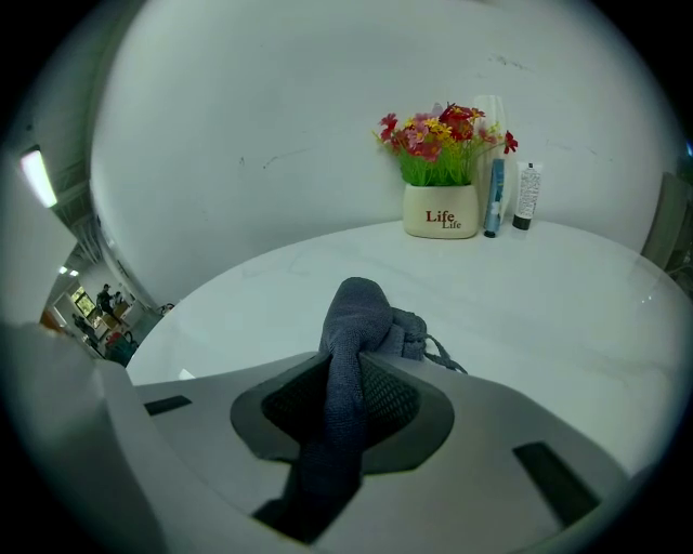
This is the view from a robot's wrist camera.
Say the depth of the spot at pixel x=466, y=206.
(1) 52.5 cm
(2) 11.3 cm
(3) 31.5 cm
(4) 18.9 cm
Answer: (4)
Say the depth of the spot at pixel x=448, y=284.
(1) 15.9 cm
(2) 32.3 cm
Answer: (1)
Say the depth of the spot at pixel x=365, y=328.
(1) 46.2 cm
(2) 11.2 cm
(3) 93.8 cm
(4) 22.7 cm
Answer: (2)
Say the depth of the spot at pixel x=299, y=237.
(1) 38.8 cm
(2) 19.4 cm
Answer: (1)
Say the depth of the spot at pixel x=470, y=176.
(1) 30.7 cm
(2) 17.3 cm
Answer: (2)
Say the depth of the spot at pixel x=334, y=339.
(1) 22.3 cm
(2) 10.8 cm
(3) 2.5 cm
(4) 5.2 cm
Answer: (2)
